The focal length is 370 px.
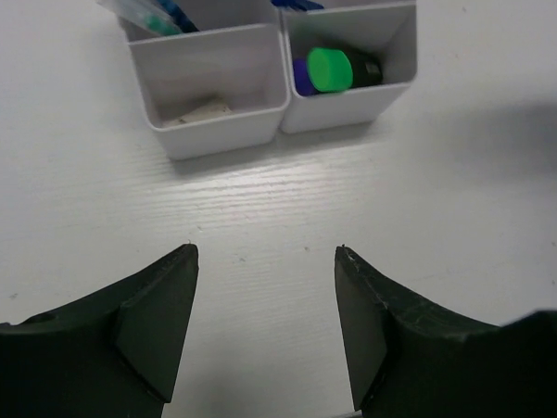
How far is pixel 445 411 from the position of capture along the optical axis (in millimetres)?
56

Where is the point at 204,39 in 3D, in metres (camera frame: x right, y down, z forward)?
(-0.045, -0.104, 0.223)

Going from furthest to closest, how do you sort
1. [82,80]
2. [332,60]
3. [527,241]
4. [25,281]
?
1. [527,241]
2. [82,80]
3. [25,281]
4. [332,60]

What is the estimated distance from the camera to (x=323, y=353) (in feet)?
0.951

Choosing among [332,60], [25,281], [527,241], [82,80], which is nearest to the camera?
[332,60]

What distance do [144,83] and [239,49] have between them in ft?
0.219

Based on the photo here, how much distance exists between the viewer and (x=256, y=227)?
29.8 cm

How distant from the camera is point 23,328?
0.064 m

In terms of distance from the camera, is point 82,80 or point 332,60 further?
point 82,80

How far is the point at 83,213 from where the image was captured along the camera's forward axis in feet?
0.926

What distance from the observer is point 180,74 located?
0.255 m

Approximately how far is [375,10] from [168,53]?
0.138 metres

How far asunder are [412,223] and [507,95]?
0.539 ft

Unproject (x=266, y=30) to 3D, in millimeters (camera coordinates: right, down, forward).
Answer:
(-8, -112, 227)

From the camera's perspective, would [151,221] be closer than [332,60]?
No

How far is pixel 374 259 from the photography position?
0.307 metres

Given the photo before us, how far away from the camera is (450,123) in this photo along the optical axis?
336 millimetres

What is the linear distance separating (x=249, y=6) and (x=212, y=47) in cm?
6.8

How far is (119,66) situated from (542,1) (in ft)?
1.376

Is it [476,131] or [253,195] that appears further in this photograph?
[476,131]

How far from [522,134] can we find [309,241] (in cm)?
23.3

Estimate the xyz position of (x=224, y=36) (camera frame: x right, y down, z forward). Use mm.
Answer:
(-33, -107, 225)

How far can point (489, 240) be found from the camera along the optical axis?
1.062 feet
